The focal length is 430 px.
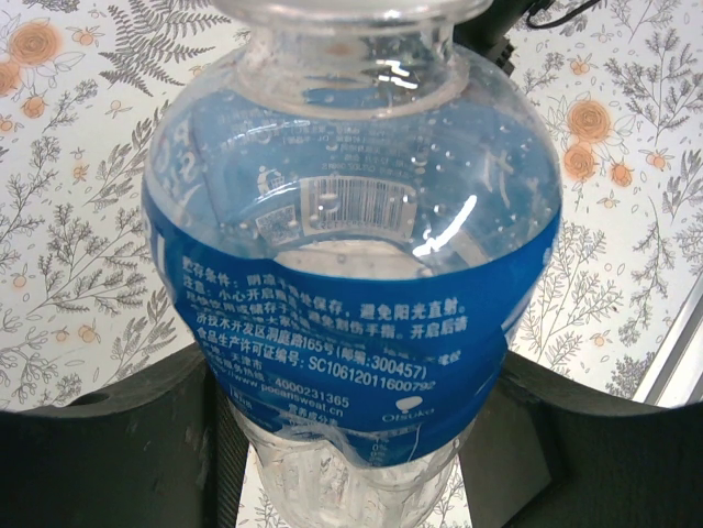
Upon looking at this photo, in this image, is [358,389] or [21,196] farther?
[21,196]

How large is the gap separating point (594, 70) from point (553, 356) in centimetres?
26.2

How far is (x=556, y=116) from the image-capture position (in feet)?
1.24

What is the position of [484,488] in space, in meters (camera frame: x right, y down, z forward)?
(0.030, 0.049, 0.094)

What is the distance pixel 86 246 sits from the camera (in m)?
0.34

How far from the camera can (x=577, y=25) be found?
15.57 inches

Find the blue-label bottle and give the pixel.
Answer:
[352,275]

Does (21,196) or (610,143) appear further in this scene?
(610,143)

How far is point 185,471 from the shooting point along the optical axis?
3.20 inches

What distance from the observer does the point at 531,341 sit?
0.34 metres

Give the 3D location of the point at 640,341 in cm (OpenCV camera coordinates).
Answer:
(24.1, 6.3, 34.9)

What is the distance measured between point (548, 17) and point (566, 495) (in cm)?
45.3

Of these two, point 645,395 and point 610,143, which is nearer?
point 645,395

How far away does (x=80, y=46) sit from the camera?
365 mm

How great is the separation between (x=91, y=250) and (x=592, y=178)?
0.42m

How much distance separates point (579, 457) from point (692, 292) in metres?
0.40

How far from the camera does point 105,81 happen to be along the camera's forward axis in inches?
14.22

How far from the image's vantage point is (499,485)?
0.275 feet
